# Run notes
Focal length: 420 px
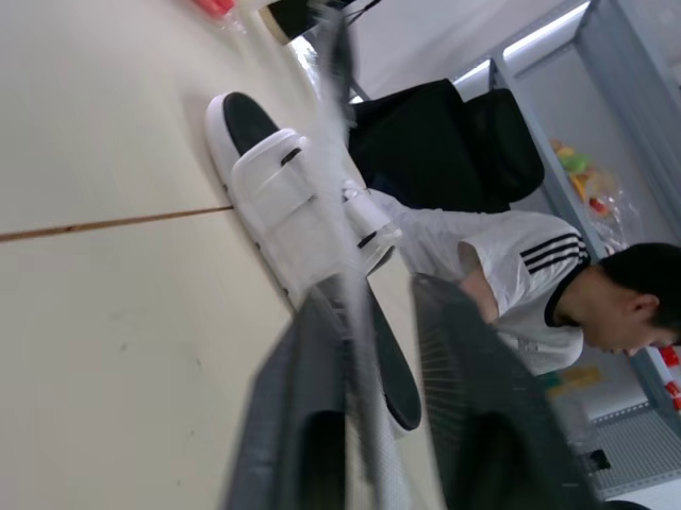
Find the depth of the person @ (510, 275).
86.4 centimetres
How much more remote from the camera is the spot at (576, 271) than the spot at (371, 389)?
81.0 centimetres
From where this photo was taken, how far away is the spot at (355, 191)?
25.8 centimetres
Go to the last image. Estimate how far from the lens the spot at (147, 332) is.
15.7 centimetres
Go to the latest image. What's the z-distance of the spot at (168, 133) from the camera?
23.0 centimetres
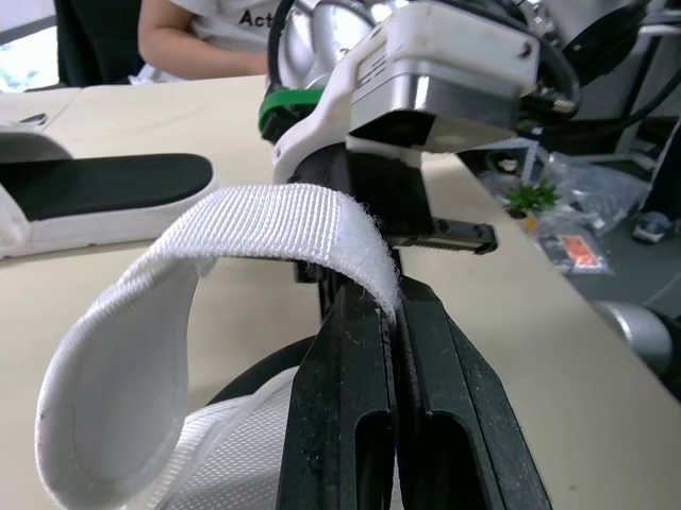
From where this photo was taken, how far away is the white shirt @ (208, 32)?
82.9 centimetres
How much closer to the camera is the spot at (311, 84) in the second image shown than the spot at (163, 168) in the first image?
3.5 centimetres
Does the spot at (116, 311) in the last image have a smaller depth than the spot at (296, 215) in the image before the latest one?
yes
